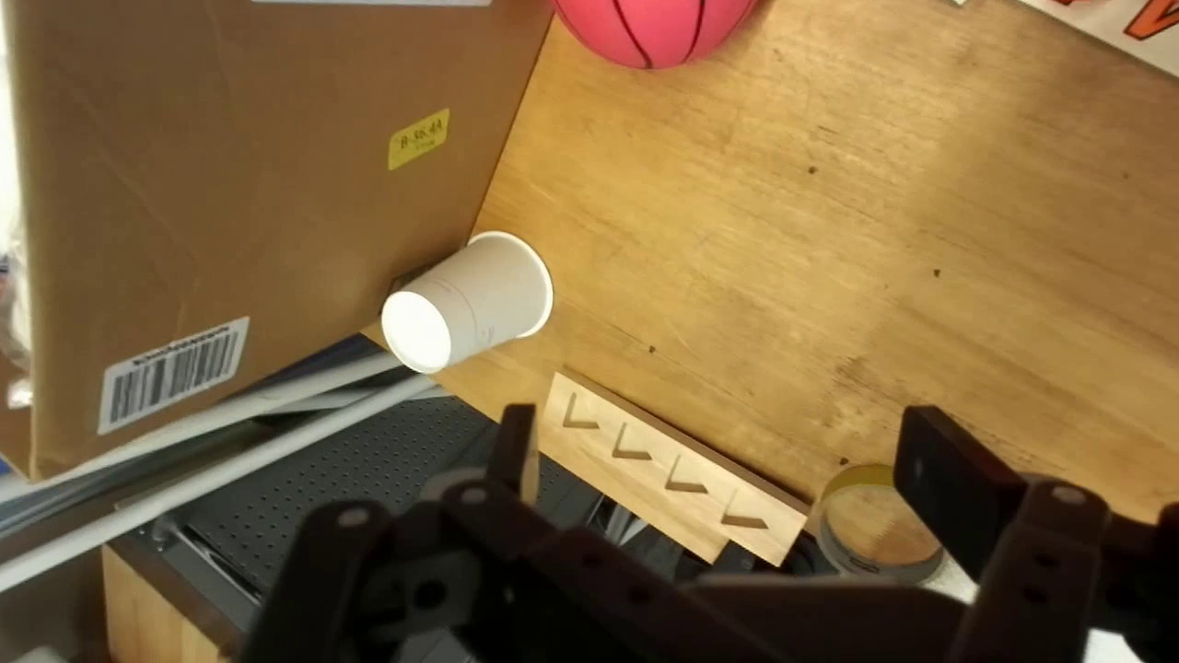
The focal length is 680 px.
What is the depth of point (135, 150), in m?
0.242
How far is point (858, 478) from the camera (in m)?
0.448
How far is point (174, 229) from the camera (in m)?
0.281
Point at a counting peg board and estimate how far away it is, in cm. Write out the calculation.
Pixel: (682, 486)
Edges: (545, 409), (787, 550)
Size in the image = sqrt((787 - 545)^2 + (550 - 409)^2) = 280 px
Actual size: about 21.5 cm
Depth = focal length * actual size / size in the image = 680 * 21.5 / 280 = 52.2 cm
